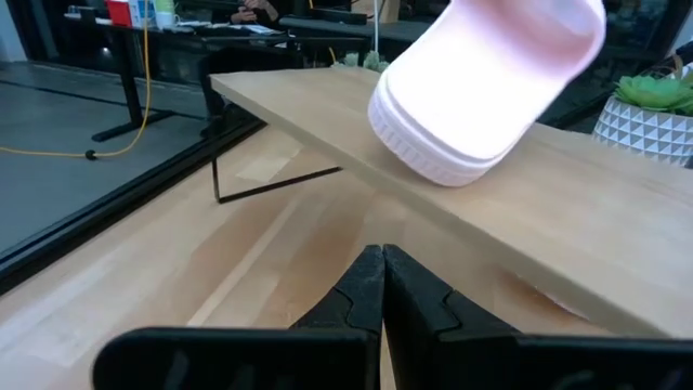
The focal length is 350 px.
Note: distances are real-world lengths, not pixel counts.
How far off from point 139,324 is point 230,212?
6.43 inches

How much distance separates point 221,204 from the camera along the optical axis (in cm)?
41.8

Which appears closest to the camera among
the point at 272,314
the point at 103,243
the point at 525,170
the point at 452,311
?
the point at 452,311

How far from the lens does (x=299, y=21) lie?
1.082 meters

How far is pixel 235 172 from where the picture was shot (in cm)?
49.0

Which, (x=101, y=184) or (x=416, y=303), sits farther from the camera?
(x=101, y=184)

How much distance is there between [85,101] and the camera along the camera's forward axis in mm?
3350

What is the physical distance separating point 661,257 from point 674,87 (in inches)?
21.30

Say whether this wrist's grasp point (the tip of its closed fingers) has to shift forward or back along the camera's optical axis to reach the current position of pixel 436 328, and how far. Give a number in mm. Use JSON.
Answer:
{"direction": "back", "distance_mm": 51}

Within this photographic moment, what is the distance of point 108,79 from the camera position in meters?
3.991

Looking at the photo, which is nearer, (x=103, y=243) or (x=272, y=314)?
(x=272, y=314)

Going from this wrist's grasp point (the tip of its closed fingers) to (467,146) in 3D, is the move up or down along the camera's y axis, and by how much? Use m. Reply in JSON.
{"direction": "up", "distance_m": 0.042}

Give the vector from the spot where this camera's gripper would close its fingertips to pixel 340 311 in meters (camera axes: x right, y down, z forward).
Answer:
(-0.012, 0.002, -0.046)

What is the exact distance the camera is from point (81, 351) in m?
0.239

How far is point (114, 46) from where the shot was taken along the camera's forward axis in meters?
2.591

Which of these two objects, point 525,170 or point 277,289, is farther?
point 277,289

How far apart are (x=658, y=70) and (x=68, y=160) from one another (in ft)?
9.660

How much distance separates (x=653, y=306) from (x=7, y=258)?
1.431 feet

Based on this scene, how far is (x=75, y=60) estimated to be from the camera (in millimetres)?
4104

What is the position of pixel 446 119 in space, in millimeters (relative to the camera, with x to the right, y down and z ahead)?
(43, -35, 154)

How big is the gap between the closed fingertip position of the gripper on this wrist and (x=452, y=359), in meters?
0.058

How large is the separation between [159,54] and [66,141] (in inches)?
69.66

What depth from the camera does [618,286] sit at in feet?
0.415

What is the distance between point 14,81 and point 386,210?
4.896 metres

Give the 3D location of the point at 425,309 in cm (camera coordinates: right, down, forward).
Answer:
(1.4, 2.1, 6.5)

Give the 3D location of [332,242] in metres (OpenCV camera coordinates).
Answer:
(-0.018, 0.046, 0.375)

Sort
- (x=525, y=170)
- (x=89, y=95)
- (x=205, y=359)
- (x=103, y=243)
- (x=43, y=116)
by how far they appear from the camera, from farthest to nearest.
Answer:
(x=89, y=95), (x=43, y=116), (x=103, y=243), (x=525, y=170), (x=205, y=359)
